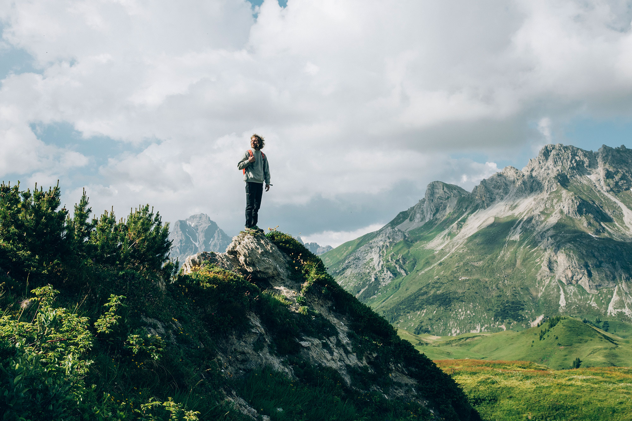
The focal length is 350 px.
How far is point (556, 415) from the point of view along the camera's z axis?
24328 mm

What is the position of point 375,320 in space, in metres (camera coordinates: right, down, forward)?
(3.37, 6.27, 19.98)

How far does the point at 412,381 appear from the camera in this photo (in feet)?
57.7

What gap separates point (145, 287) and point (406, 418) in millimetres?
11167

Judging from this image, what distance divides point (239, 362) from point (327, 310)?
7885 mm

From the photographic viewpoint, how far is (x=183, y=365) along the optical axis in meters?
9.10

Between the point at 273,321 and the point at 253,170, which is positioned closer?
the point at 273,321

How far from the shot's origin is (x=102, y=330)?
27.6 feet

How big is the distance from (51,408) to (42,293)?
4950 mm

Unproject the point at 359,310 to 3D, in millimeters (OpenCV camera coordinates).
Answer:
(2540, 5833, 20406)

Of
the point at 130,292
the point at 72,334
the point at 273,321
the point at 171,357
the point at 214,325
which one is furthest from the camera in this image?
the point at 273,321

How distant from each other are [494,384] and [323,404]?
82.1 feet

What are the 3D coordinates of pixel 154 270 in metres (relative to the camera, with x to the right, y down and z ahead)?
(-6.09, 2.25, 13.27)

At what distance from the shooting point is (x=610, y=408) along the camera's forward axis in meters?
25.1

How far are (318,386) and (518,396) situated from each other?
2217cm

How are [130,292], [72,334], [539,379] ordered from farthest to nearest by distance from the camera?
[539,379] > [130,292] > [72,334]

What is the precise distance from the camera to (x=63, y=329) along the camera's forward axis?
6.64 meters

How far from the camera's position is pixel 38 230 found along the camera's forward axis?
10117 mm

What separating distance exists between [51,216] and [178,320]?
4.85m

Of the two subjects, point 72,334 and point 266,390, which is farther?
point 266,390

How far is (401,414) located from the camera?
46.7 ft

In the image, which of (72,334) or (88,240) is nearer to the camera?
(72,334)

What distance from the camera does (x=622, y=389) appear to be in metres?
29.2
